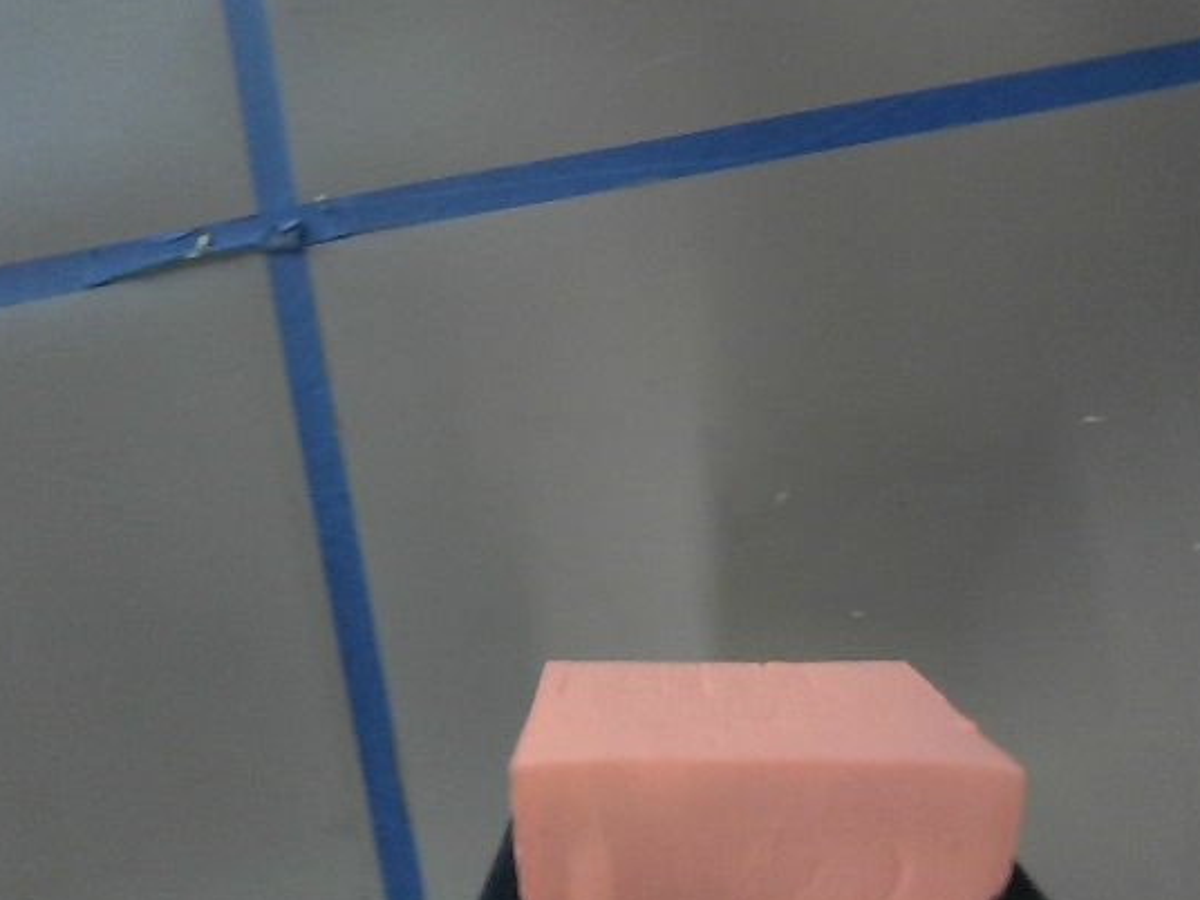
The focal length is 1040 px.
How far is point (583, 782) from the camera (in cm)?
12.7
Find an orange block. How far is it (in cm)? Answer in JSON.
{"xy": [757, 840], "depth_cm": 12.8}
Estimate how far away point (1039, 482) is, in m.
0.246
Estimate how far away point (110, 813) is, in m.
0.259
